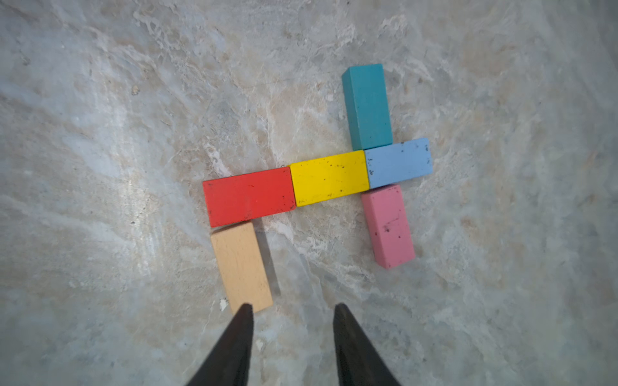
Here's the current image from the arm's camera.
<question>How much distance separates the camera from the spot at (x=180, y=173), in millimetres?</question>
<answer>Approx. 153 mm</answer>
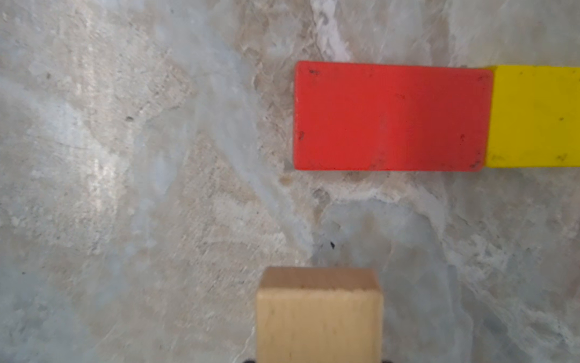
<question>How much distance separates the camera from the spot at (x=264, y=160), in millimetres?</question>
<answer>Approx. 122 mm</answer>
